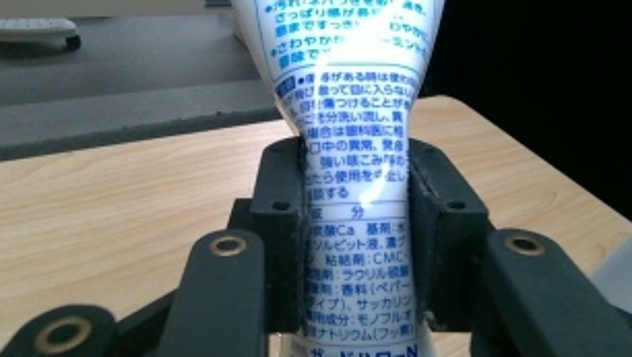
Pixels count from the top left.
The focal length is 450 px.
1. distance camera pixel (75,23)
About 164.9cm from the camera.
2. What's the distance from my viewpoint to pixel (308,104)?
The camera is 9.3cm from pixel (308,104).
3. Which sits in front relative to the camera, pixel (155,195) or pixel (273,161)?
Closer: pixel (273,161)
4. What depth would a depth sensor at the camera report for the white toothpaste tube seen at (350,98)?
Around 9.2cm.
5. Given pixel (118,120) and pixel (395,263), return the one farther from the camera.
Farther: pixel (118,120)
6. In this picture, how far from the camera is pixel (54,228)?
Approximately 28.2cm.
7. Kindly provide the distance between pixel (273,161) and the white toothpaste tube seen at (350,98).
My estimate is 2.1cm.
